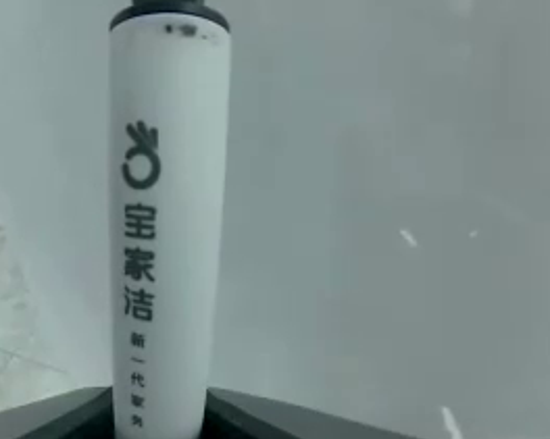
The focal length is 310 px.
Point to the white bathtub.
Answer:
[490, 146]

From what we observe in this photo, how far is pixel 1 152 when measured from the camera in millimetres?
168

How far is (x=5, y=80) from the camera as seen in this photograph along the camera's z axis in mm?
140

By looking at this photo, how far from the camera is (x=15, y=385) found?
344 mm

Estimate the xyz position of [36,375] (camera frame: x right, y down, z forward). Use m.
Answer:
(-0.368, 0.265, 0.373)

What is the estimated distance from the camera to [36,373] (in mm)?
376

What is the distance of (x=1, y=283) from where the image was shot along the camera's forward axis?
1.708 ft

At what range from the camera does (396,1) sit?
13.6 cm

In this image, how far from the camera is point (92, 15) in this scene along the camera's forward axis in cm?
12.8

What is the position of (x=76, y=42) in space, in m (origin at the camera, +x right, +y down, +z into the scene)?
(-0.102, -0.102, 0.135)

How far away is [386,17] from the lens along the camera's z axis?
5.54 inches
